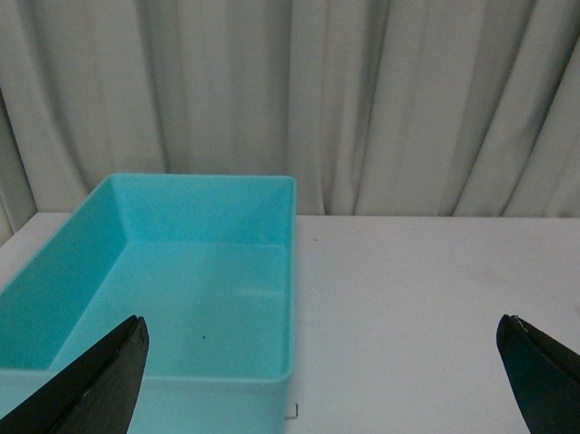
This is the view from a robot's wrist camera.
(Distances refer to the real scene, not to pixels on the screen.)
The direct distance between the spot at pixel (244, 372) and the spot at pixel (251, 46) works out to 377 millimetres.
Relative to the camera, the spot at pixel (419, 178) is deeper than the spot at pixel (134, 53) by 96 millimetres.
The Euclidean distance from the spot at pixel (433, 289) to the spot at pixel (134, 53) measures 458 millimetres.
The distance from the camera to the spot at pixel (251, 46) is 533 millimetres.
The spot at pixel (316, 401) has a depth from the camera of 376 millimetres.
The distance from the camera to the spot at pixel (433, 289) is 529 millimetres.
